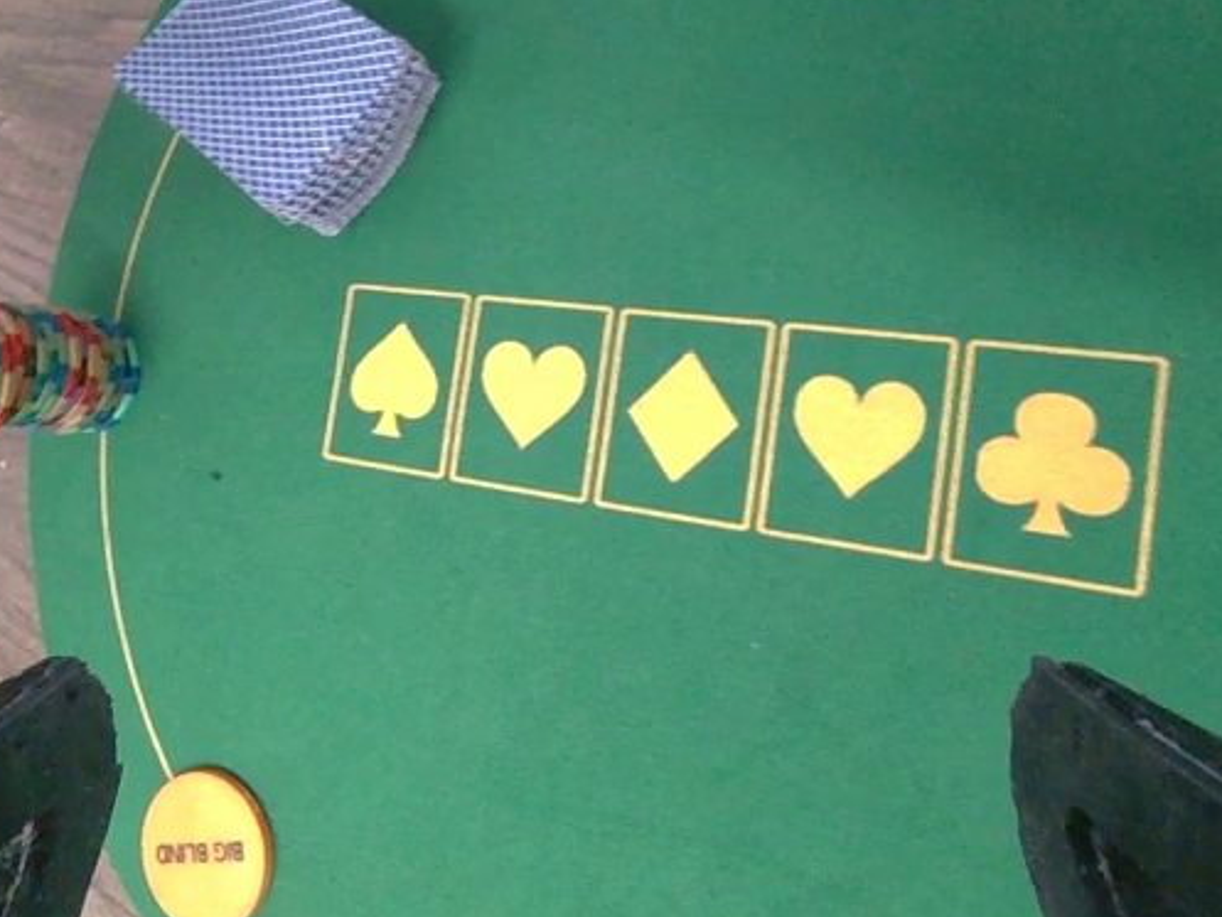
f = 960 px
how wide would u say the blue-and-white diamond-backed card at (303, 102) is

0.060 metres

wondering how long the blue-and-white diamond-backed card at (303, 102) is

0.089 metres

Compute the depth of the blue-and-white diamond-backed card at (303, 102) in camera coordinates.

0.284 metres

